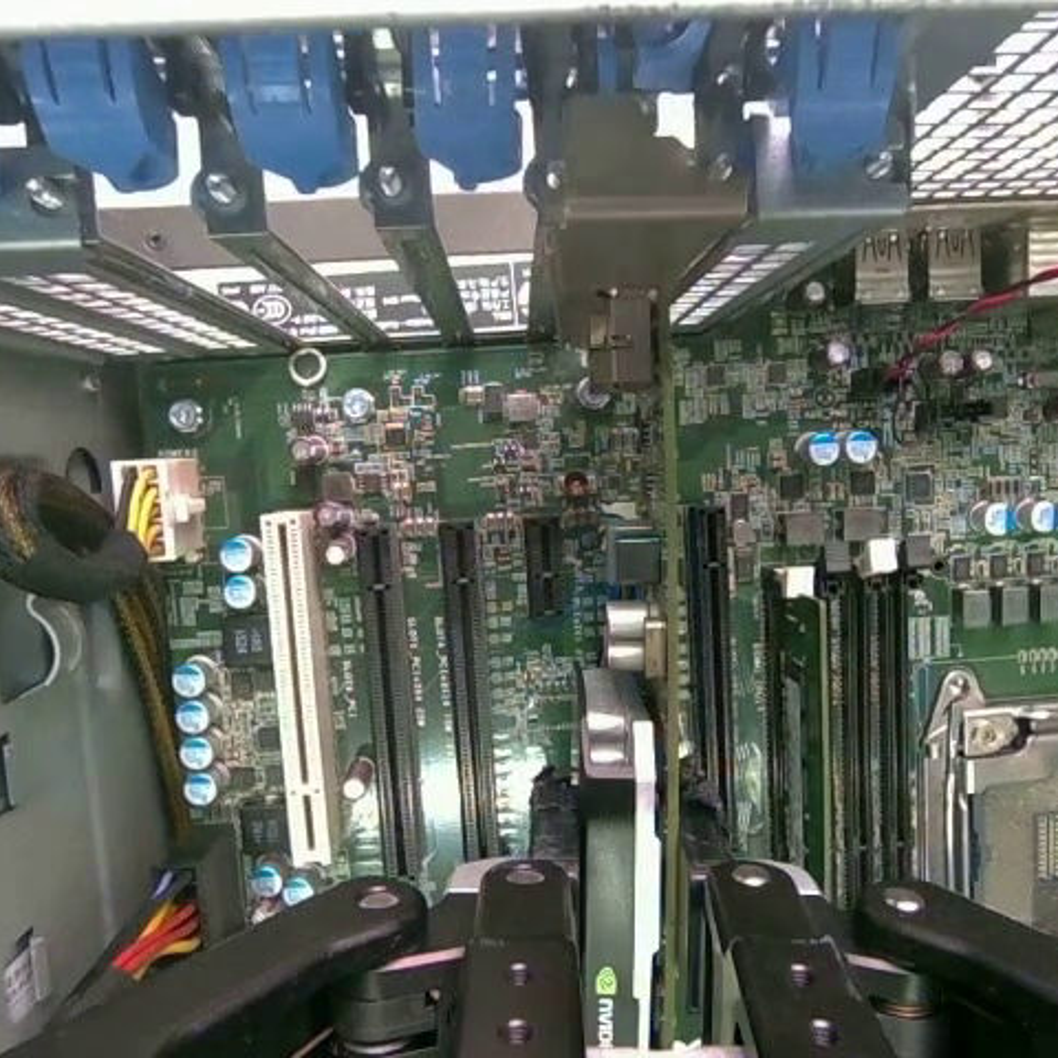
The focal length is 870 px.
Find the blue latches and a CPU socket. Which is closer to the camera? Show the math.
Blue latches: at (437, 100), depth ≈ 9.5 cm
CPU socket: at (1054, 827), depth ≈ 23.5 cm
Compare the depths: 9.5 < 23.5
Answer: blue latches
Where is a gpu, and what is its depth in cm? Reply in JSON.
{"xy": [620, 761], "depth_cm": 13.8}
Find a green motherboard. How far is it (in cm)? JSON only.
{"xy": [470, 441], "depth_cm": 21.9}
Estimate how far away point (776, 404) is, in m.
0.222
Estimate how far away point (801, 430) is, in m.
0.223
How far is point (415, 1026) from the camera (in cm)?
9.1
